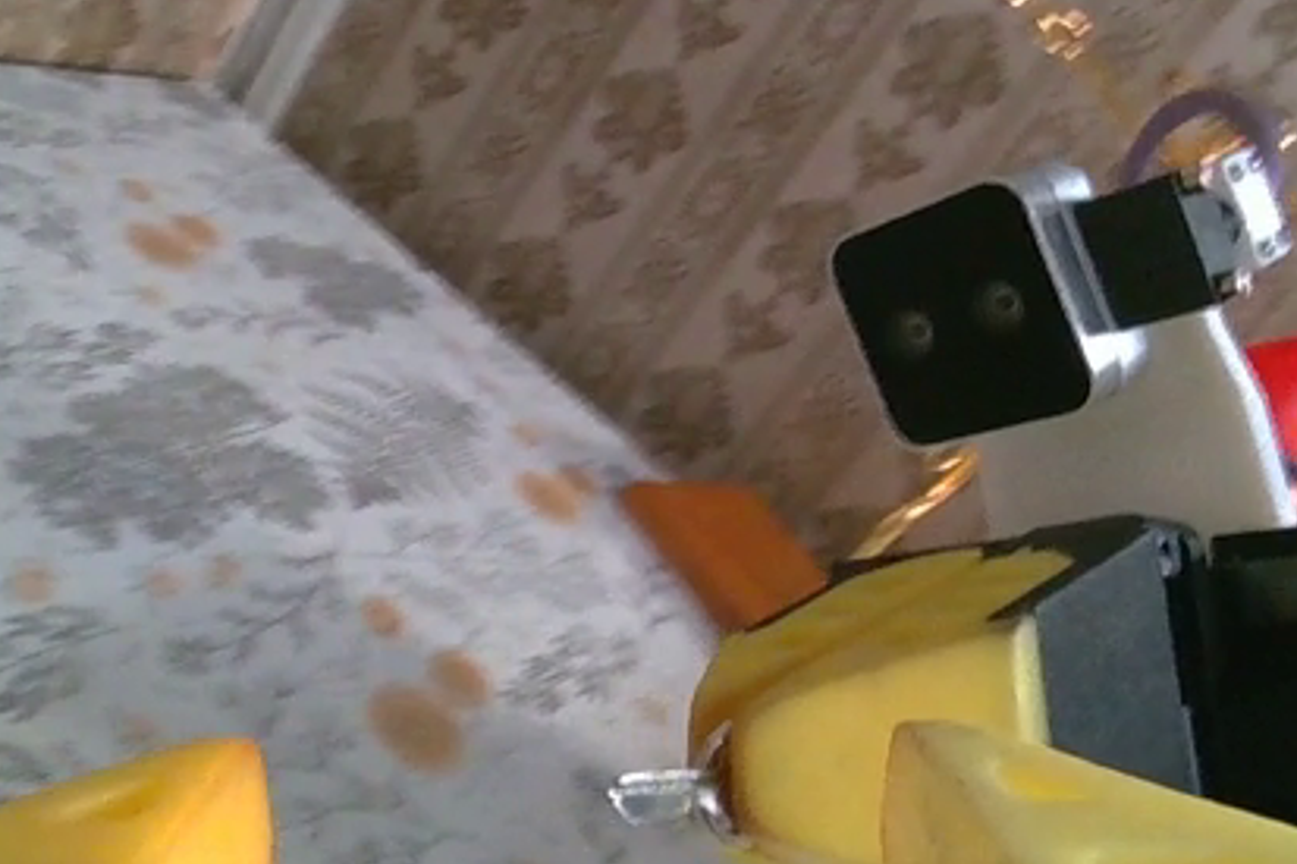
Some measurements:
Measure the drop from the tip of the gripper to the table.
22.7 cm
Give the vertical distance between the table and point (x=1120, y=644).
24.0 cm
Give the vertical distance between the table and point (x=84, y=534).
0.0 cm
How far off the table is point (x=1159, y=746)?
23.3 cm
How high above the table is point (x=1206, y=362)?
27.2 cm
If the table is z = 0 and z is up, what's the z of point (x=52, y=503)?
0.0 cm
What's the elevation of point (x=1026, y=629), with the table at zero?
23.9 cm
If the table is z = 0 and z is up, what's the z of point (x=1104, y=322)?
26.8 cm
